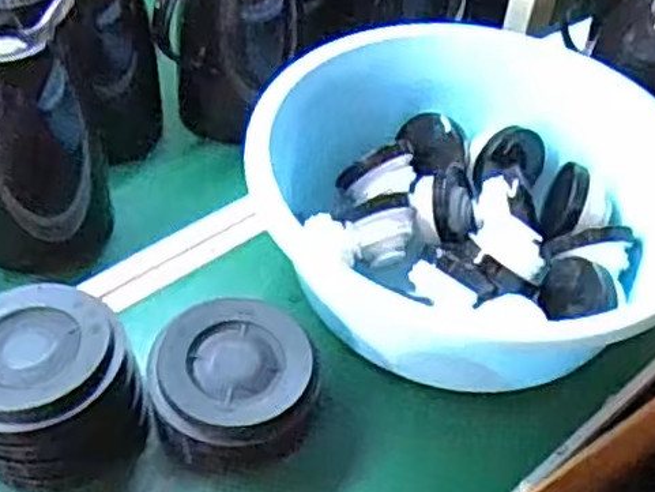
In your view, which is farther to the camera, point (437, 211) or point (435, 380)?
point (437, 211)

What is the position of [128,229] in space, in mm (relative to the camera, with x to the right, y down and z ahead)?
(-197, -16, 893)

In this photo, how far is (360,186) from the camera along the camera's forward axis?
82.1 centimetres

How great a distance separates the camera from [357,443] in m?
0.687

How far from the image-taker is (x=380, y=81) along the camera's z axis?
84.9 centimetres

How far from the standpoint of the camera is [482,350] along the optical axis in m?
0.690

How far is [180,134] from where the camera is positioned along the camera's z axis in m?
0.928

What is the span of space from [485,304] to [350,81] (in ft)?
0.819

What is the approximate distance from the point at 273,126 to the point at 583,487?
37.6cm

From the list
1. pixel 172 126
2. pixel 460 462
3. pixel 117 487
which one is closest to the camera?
pixel 117 487

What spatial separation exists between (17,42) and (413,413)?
421mm

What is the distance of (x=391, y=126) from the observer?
86.7 cm

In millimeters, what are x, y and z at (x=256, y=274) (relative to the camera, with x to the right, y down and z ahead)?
(-62, 25, 784)

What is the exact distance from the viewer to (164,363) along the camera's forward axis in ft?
2.096

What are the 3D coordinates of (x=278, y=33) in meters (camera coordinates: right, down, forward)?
(-0.048, -0.207, 0.877)

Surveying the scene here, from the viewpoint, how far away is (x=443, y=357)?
688 millimetres

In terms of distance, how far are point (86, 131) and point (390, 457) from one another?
363 millimetres

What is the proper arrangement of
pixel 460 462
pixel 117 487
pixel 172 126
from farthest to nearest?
pixel 172 126, pixel 460 462, pixel 117 487

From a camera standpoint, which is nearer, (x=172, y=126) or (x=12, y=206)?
(x=12, y=206)

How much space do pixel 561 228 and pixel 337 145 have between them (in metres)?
0.220

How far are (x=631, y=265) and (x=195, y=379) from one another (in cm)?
39.1

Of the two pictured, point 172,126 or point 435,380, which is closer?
point 435,380

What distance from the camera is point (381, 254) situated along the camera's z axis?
0.773m
